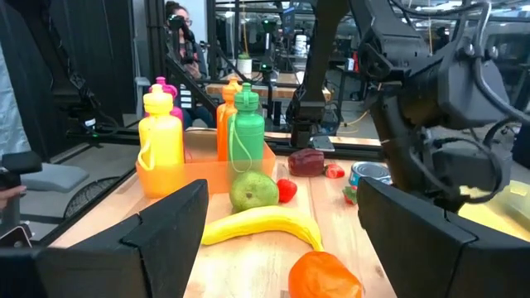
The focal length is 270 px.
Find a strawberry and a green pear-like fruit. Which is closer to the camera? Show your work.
Strawberry: pixel (287, 187), depth ≈ 49.0 cm
Green pear-like fruit: pixel (254, 193), depth ≈ 42.1 cm
Depths: 42.1 < 49.0
Closer to the camera: green pear-like fruit
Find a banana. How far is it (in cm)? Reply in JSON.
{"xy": [267, 218], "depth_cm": 39.7}
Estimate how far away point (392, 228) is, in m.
0.083
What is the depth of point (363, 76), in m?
0.326
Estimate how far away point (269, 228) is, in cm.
40.3
